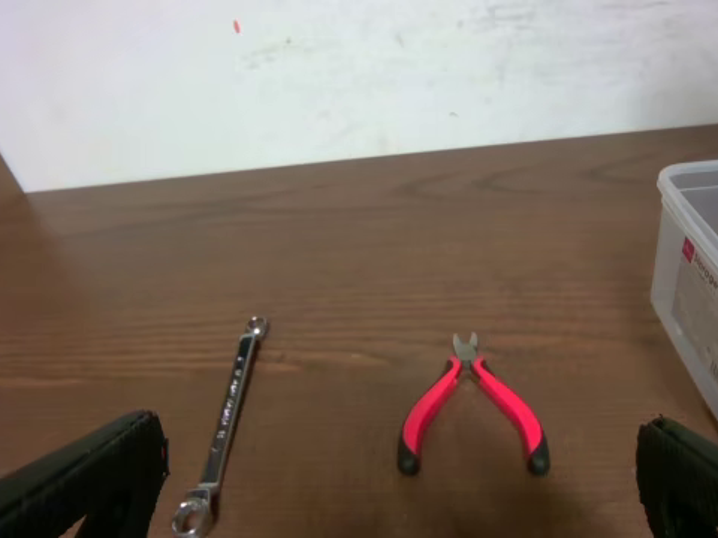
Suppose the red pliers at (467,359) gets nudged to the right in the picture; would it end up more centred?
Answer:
No.
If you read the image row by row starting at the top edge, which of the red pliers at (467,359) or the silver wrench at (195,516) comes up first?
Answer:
The red pliers.
